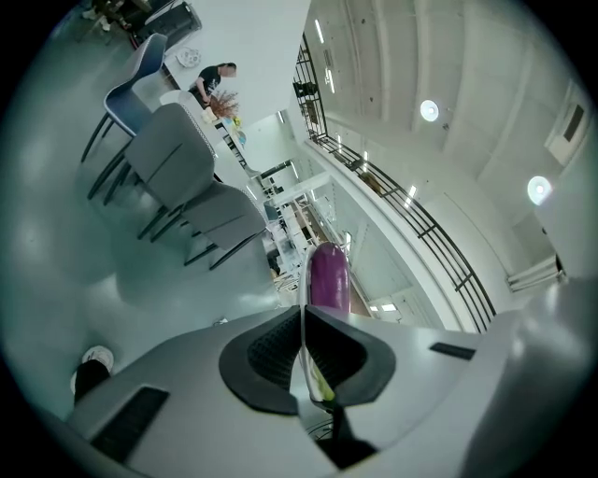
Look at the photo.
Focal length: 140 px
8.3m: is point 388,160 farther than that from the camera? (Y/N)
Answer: N
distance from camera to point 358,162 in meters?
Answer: 4.20m
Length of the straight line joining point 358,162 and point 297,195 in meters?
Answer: 2.40m
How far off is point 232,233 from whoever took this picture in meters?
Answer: 0.84m
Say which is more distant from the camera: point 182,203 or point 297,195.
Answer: point 297,195
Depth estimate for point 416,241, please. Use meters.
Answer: 2.31m
